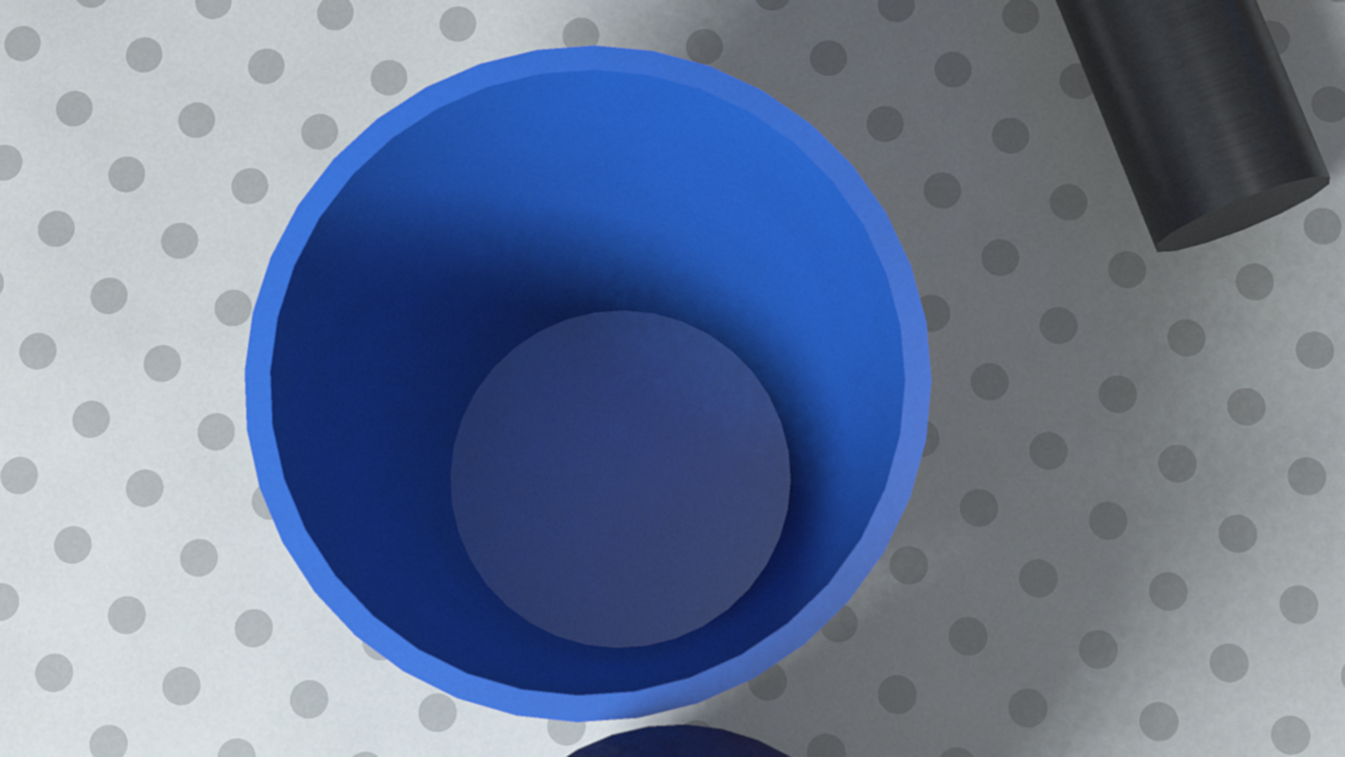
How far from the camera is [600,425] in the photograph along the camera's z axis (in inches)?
15.26

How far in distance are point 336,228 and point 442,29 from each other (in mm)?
95

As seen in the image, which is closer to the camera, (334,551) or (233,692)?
(334,551)

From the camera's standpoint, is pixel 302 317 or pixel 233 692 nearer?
pixel 302 317

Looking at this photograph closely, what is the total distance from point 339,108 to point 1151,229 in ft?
0.40

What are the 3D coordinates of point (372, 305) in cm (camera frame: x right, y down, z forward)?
(-3.8, -0.9, 33.7)

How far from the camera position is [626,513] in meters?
0.39

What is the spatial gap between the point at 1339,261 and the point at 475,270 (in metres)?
0.13

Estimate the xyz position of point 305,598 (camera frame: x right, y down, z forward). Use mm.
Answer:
(-54, 32, 388)

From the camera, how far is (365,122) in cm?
40.1

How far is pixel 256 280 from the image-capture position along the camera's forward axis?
0.40 m

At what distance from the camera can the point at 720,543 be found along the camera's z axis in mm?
384

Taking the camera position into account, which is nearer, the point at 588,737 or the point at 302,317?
the point at 302,317

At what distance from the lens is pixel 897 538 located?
1.271 feet

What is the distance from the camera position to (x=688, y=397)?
38.8 centimetres

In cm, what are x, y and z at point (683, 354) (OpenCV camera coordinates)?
(0.2, -0.4, 38.9)

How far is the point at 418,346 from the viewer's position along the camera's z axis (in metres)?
0.36

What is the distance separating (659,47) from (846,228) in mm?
96

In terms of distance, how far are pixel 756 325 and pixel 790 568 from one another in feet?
0.13

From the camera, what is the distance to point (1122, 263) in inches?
15.51

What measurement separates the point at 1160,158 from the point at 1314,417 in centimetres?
4.7
